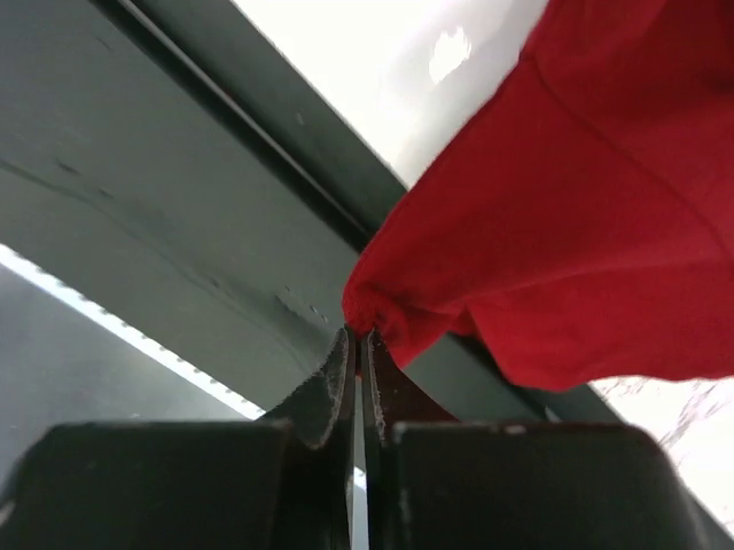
Operator: For this image, determine the depth of the surface at (718, 350).
A: 0.126 m
B: 0.205 m
C: 0.333 m
D: 0.078 m
Robot: B
Operator: which is nearer, the surface at (514, 238) or the surface at (468, 415)
A: the surface at (514, 238)
B: the surface at (468, 415)
Robot: A
Operator: Note to self: check how much farther the surface at (59, 402) is from the camera than the surface at (428, 429).
A: 0.452 m
B: 0.231 m
C: 0.118 m
D: 0.060 m
Robot: B
Operator: Could you estimate how far the surface at (469, 92) is from the camera?
A: 0.156 m
B: 0.099 m
Robot: A
Operator: What distance is the surface at (221, 303) from the camera at?
A: 0.428 m
B: 0.213 m
C: 0.106 m
Robot: B
